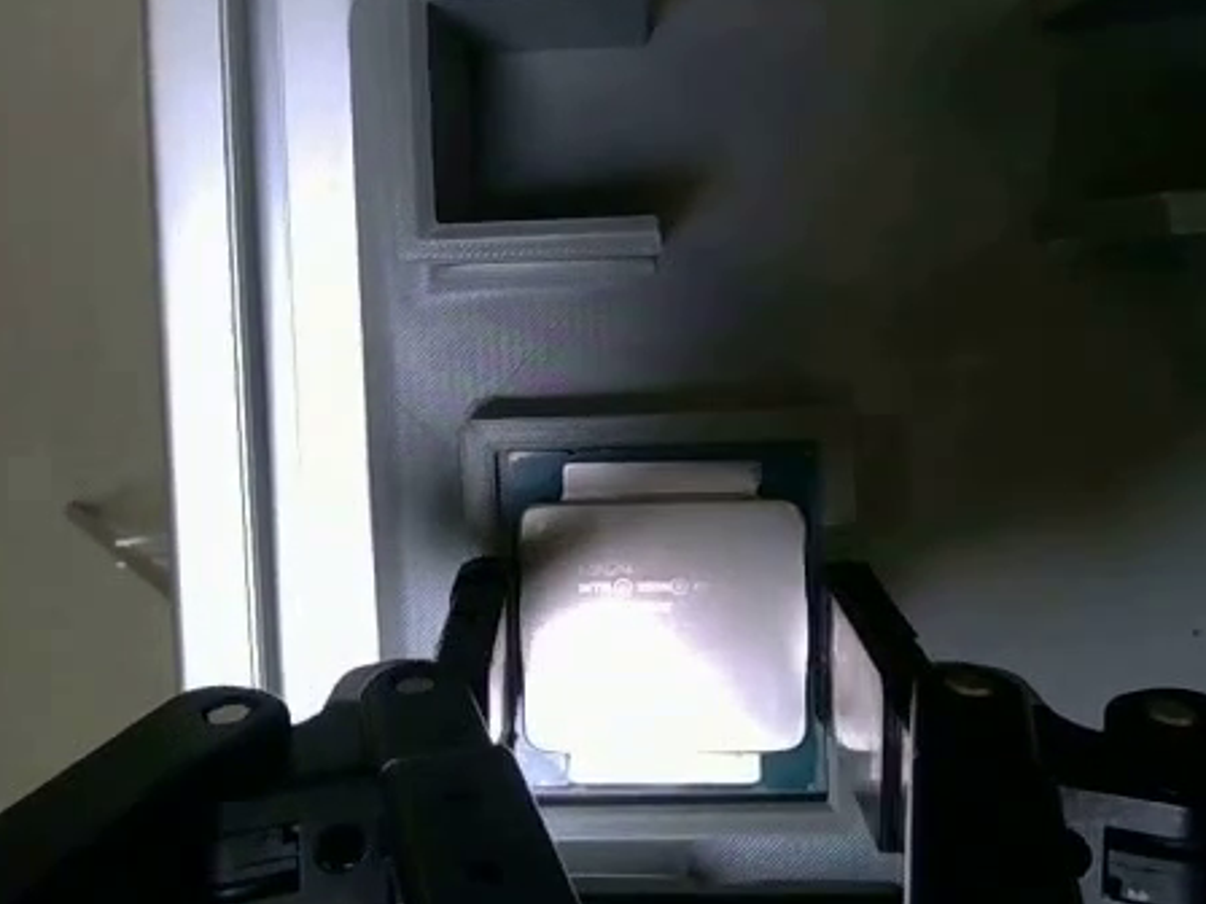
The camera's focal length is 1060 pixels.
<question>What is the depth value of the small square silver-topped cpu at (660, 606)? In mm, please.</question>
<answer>About 153 mm from the camera.</answer>
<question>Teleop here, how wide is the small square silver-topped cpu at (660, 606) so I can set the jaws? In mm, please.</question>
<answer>It measures about 41 mm.</answer>
